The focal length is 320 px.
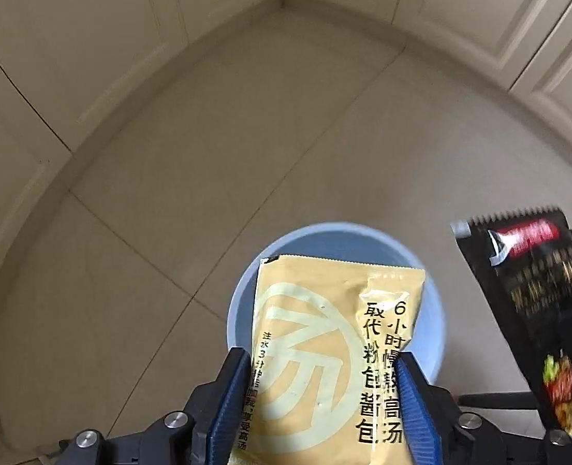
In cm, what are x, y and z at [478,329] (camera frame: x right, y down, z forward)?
(37.4, 18.1, 54.5)

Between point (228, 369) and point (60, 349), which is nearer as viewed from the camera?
point (228, 369)

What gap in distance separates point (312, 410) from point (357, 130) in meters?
0.682

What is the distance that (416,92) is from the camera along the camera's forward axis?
0.748 metres

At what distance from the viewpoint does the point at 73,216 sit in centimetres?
65.6

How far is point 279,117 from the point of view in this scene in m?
0.712

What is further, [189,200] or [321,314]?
[189,200]

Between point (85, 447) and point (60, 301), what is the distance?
69.7cm

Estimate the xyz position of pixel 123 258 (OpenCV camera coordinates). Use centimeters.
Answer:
(-33.0, 4.3, 61.1)

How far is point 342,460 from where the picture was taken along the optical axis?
0.273ft

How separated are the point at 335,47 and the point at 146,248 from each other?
28.04 inches

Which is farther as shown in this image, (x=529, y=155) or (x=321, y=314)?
(x=529, y=155)

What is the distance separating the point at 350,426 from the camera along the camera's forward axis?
0.292 ft

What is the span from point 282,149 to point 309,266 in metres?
0.589

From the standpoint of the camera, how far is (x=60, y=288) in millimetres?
595

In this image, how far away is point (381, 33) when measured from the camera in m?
0.848

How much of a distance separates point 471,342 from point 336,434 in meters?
0.582

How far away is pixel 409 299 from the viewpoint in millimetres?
112

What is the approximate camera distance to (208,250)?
60.2cm

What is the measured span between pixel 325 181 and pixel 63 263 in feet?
1.966

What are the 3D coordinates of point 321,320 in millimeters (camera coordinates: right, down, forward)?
(12, 31, 111)
